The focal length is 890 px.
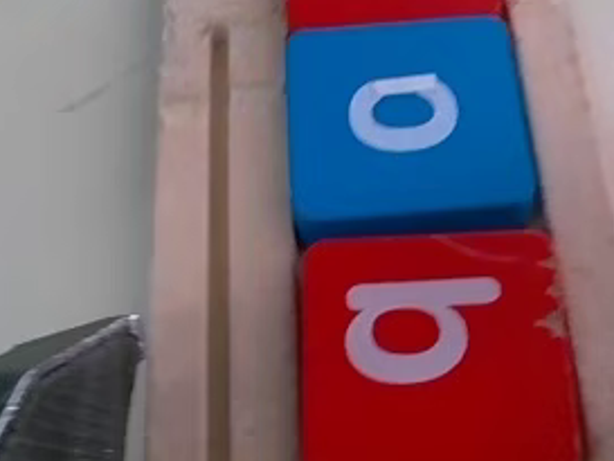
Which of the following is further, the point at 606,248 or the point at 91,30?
the point at 91,30

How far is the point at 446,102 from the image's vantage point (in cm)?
12.1

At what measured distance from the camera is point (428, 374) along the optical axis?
101mm

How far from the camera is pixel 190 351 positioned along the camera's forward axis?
0.112 meters

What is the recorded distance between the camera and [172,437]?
0.107 m

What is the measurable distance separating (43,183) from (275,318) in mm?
44

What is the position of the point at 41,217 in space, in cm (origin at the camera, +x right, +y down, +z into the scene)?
(-3.7, -0.2, 13.0)

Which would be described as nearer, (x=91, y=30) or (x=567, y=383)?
(x=567, y=383)

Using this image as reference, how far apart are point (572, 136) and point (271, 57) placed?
46 millimetres

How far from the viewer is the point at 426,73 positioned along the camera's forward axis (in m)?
0.124

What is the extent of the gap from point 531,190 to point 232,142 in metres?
0.042

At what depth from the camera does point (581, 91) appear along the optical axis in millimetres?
125

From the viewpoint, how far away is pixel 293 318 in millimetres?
112

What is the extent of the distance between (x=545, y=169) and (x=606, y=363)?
0.028 metres

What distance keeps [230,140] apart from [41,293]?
33mm

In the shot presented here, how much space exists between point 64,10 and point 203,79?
0.032 meters

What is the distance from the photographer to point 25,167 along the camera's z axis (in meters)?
0.135

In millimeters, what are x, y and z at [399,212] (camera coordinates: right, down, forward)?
(12, -2, 113)

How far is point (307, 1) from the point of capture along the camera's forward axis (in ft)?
0.439

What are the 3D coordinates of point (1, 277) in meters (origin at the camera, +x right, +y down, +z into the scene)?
(-0.042, 0.007, 0.126)

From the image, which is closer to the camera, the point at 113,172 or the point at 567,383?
the point at 567,383
